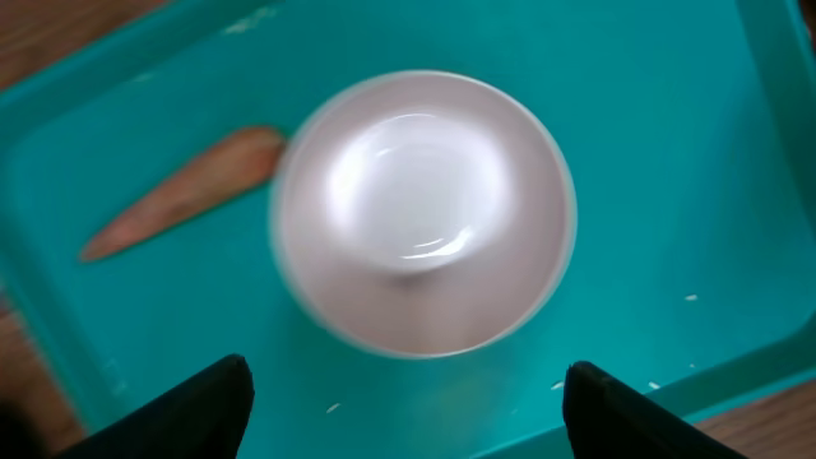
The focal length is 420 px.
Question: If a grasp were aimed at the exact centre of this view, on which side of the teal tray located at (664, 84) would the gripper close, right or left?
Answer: left

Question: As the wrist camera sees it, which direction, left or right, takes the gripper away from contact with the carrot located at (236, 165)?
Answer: right

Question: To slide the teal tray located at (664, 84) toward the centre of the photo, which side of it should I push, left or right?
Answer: right

